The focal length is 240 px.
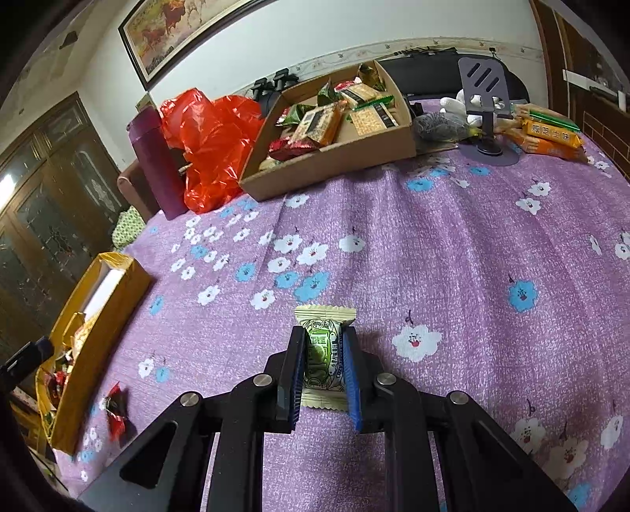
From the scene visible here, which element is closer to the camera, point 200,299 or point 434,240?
point 434,240

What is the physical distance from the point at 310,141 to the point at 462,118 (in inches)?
7.82

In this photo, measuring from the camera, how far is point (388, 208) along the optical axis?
0.192 meters

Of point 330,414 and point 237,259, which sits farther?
point 237,259

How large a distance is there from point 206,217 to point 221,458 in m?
0.330

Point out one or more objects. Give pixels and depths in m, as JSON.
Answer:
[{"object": "green-and-cream snack packet", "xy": [323, 355], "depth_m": 0.110}, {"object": "purple flowered tabletop", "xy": [433, 244], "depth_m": 0.155}]

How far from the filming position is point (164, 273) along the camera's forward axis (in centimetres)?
26.9

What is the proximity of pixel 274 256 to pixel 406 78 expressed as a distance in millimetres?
1248

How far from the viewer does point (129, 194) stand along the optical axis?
3.294ft

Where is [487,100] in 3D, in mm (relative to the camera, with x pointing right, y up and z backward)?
(186, 190, -171)

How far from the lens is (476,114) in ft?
0.598

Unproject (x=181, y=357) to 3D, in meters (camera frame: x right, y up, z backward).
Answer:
(-0.115, -0.072, -0.167)

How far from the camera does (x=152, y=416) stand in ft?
0.440

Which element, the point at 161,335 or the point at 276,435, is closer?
the point at 276,435

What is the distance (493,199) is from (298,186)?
0.646 ft

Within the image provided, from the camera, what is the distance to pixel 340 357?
4.29 inches

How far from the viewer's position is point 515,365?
0.087 metres

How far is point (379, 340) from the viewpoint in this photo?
0.423 ft
